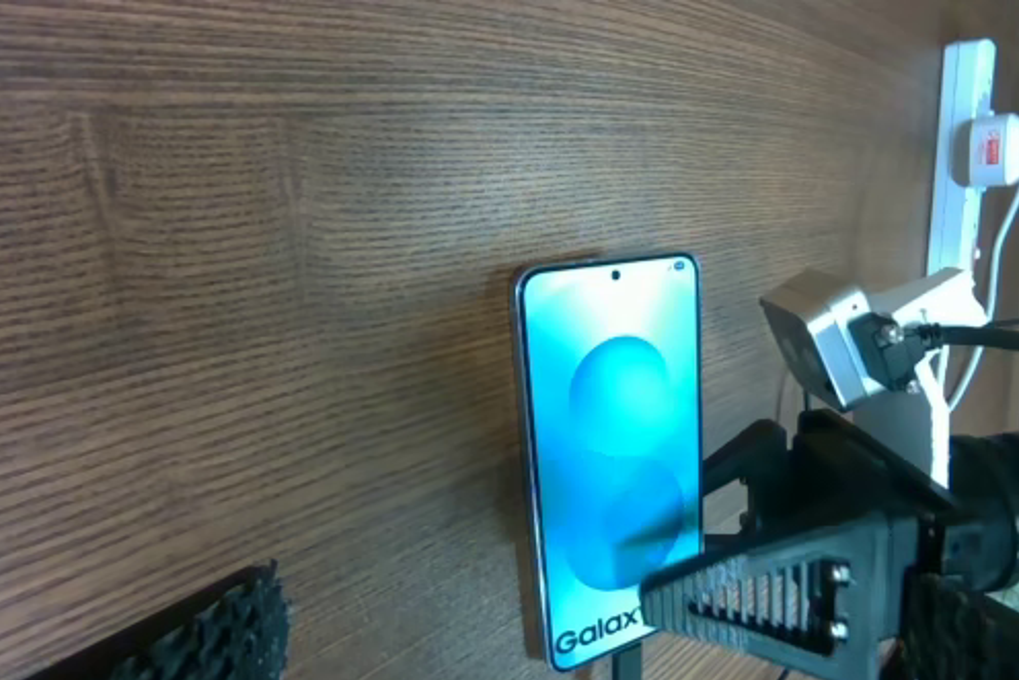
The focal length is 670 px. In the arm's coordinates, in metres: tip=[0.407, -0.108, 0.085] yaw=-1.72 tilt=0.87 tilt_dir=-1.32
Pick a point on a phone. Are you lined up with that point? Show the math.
Phone: at (605, 315)
Where the gripper would land, going straight down: (298, 463)
Error right in the picture ≈ 0.089 m
Error up in the picture ≈ 0.034 m
Picture right, in the arm's axes = (cos(yaw), sin(yaw)) = (cos(-1.72), sin(-1.72)) = (-0.149, -0.989)
Picture up, in the arm's axes = (-sin(yaw), cos(yaw)) = (0.989, -0.149)
Move = error right × picture right + error up × picture up = 0.089 × (-0.149, -0.989) + 0.034 × (0.989, -0.149) = (0.020, -0.093) m
New position = tip + move = (0.407, -0.108) + (0.020, -0.093) = (0.427, -0.201) m
Length of the move = √(0.020² + (-0.093)²) = 0.095 m
Lined up (within 0.02 m)? 0.095 ≥ 0.02, so no
